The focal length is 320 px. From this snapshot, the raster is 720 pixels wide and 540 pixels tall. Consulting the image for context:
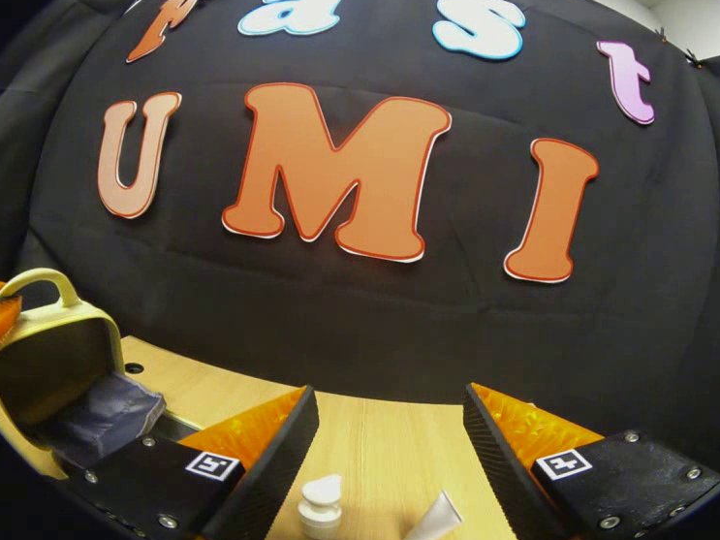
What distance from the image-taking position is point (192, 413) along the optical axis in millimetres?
457

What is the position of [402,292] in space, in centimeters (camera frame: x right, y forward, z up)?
(7.0, 50.7, -4.2)

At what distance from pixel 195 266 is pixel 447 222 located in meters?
0.454

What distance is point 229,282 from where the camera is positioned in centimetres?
52.6

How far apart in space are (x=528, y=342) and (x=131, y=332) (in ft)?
2.968

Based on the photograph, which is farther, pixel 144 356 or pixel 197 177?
pixel 144 356

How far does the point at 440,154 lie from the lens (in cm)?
44.4

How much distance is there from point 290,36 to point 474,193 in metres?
0.479

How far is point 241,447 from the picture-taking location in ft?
0.290

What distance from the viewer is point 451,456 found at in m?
0.445

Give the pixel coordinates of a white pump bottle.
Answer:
[321, 505]

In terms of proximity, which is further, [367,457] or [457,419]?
[457,419]

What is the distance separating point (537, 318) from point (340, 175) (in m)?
0.454

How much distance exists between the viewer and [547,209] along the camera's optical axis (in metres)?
0.453

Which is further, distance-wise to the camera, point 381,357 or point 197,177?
point 381,357

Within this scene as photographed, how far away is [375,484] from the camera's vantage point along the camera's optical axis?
37.3 centimetres

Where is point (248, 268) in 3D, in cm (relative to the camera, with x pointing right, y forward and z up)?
(-19.3, 51.4, 0.2)

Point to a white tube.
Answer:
(434, 522)

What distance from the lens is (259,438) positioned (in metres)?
0.096
